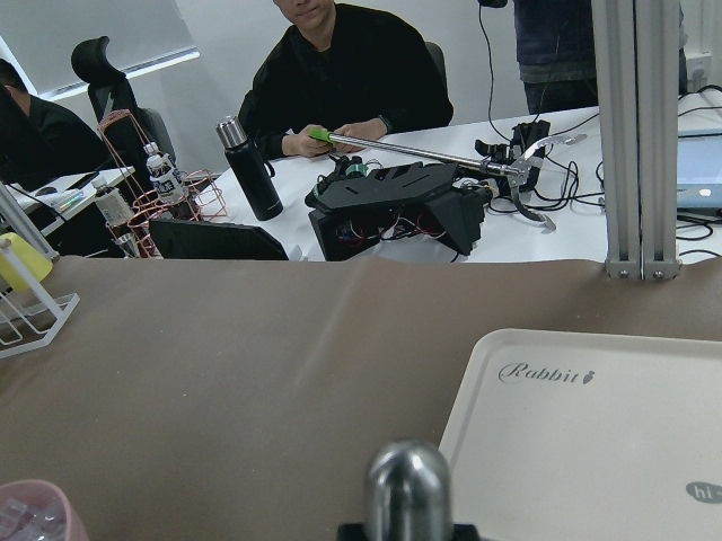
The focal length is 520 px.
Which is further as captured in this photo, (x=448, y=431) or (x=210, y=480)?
(x=210, y=480)

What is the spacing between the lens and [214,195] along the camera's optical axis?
1445mm

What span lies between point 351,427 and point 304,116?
123.8 cm

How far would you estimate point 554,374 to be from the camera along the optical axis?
0.500 metres

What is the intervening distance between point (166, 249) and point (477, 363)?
0.777 metres

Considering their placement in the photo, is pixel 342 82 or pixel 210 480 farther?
pixel 342 82

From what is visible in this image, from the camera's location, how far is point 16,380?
81.5 centimetres

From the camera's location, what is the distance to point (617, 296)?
1.811ft

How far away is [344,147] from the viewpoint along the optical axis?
140.2cm

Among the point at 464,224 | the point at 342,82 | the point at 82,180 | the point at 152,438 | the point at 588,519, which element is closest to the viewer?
the point at 588,519

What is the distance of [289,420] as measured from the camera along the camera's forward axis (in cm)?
56.4

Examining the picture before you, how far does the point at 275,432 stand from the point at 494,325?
0.869 feet

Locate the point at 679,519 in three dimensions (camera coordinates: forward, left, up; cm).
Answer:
(36.6, -22.4, -17.7)

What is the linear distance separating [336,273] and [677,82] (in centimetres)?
47.6

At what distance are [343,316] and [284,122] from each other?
1.079m

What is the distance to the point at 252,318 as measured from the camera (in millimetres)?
743

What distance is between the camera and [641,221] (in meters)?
0.524

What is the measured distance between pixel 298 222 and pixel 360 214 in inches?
11.00

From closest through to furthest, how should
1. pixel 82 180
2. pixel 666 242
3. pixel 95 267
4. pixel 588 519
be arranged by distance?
1. pixel 588 519
2. pixel 666 242
3. pixel 95 267
4. pixel 82 180

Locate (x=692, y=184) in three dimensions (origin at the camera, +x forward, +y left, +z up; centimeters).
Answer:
(79.3, -50.3, 12.9)

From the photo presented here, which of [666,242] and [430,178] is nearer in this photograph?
[666,242]

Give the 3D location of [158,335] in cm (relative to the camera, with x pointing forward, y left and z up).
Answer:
(78.7, 30.8, -10.0)

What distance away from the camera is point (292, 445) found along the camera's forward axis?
535mm
